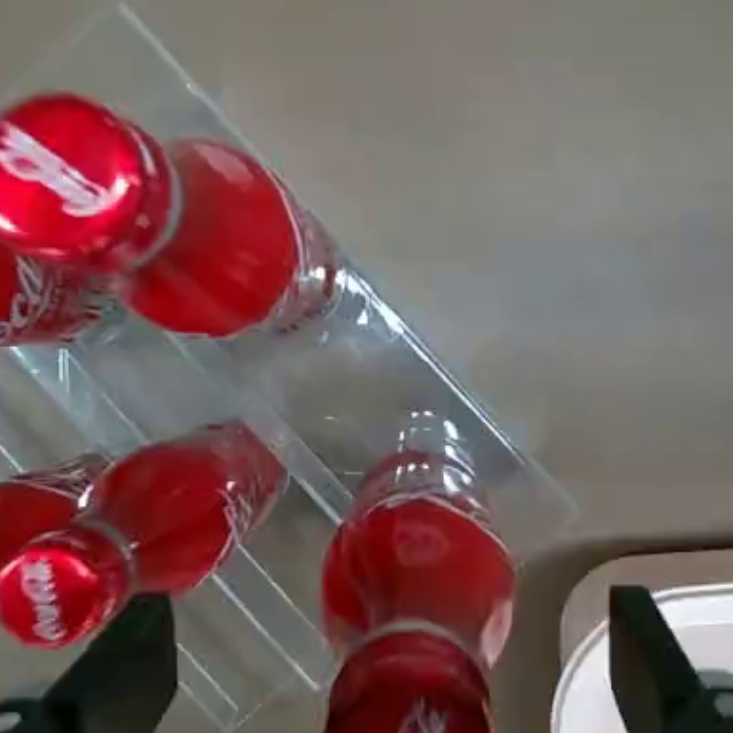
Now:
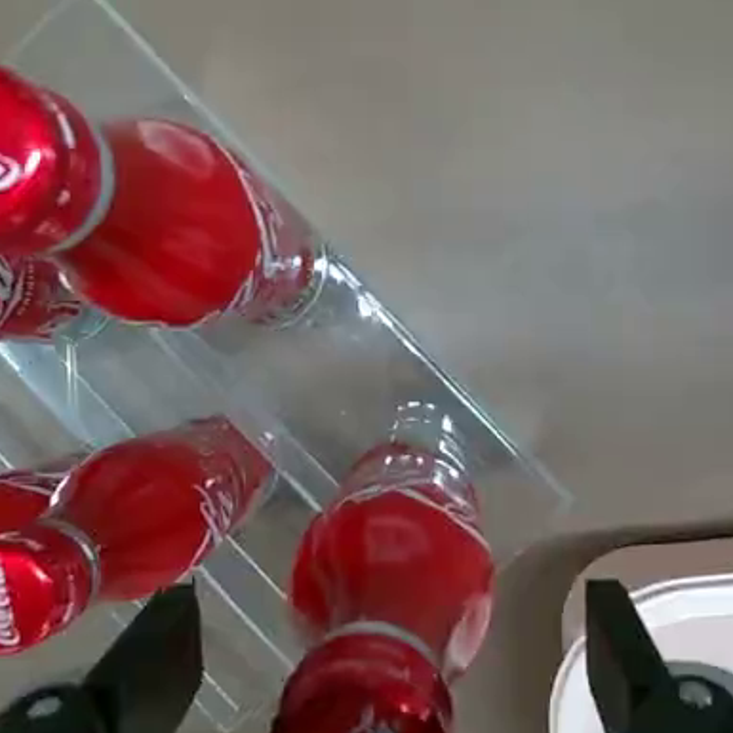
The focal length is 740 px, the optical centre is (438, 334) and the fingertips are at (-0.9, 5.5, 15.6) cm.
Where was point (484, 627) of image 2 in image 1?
[507, 629]
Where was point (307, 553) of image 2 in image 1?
[337, 555]
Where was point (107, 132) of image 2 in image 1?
[172, 157]
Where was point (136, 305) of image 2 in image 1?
[182, 318]
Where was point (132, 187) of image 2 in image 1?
[193, 209]
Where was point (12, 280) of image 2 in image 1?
[41, 286]
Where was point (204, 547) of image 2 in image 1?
[226, 548]
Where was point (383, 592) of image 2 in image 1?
[416, 593]
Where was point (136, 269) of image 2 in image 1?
[185, 284]
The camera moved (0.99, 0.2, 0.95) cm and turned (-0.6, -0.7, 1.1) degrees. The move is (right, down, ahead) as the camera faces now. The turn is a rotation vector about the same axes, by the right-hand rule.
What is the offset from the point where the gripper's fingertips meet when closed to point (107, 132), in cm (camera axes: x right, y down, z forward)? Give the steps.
Match in image 1: (172, 157)
Lens distortion: small
Corrected for the turn = (172, 157) rotated by (0.6, 0.7, -1.1) degrees = (178, 155)
Disparity in x = 178 − 107 = 71 px
Pixels from centre = 178 − 438 = -260 px
Depth = (focal length × move right − pixels from centre × move ahead) / disparity = (740 × 0.99 − (-260) × 0.95) / 71 = (732.6 − (-247)) / 71 = 979.6 / 71 = 13.8 cm
Right of the camera = (x − centre x) × depth / focal length = (107 − 438) × 13.8 / 740 = -6.2 cm
Down from the camera = (y − centre y) × depth / focal length = (132 − 334) × 13.8 / 740 = -3.8 cm
Offset = (right, down, depth) − fingertips = (-6.2, -3.8, 13.8) − (-0.9, 5.5, 15.6) = (-5.3, -9.3, -1.8) cm
Would the fingertips close on that exact spot? no
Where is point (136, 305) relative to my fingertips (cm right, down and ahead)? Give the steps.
Match in image 1: (182, 318)
Lens distortion: small
Corrected for the turn = (182, 318) rotated by (0.6, 0.7, -1.1) degrees = (192, 315)
Disparity in x = 192 − 136 = 56 px
Pixels from centre = 192 − 438 = -246 px
Depth = (focal length × move right − pixels from centre × move ahead) / disparity = (740 × 0.99 − (-246) × 0.95) / 56 = (732.6 − (-233.7)) / 56 = 966.3 / 56 = 17.3 cm
Right of the camera = (x − centre x) × depth / focal length = (136 − 438) × 17.3 / 740 = -7.1 cm
Down from the camera = (y − centre y) × depth / focal length = (305 − 334) × 17.3 / 740 = -0.7 cm
Offset = (right, down, depth) − fingertips = (-7.1, -0.7, 17.3) − (-0.9, 5.5, 15.6) = (-6.2, -6.2, 1.7) cm
Would the fingertips close on that exact spot? no
